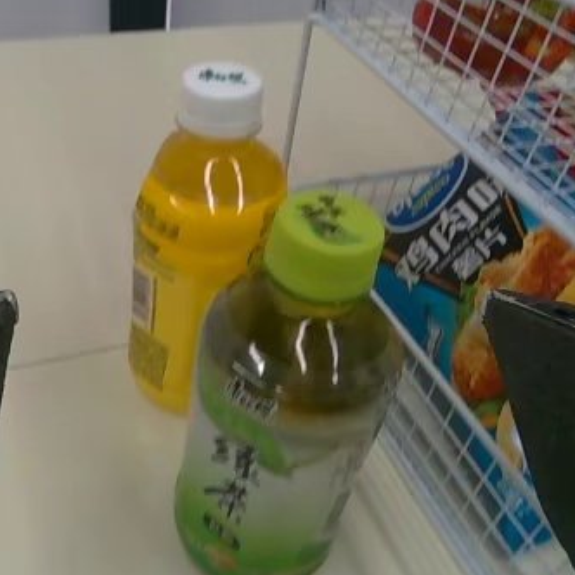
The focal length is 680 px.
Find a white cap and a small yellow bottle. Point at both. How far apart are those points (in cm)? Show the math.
White cap: at (222, 90), depth ≈ 23.2 cm
Small yellow bottle: at (215, 184), depth ≈ 24.3 cm
Gap in the image plane ≈ 3.1 cm
Depth gap = 24.3 - 23.2 = 1.1 cm
Distance = sqrt(gap in the image plane^2 + depth gap^2) = sqrt(3.1^2 + 1.1^2) = 3.3 cm
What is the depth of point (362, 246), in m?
0.17
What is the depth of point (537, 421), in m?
0.09
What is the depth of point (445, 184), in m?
0.32
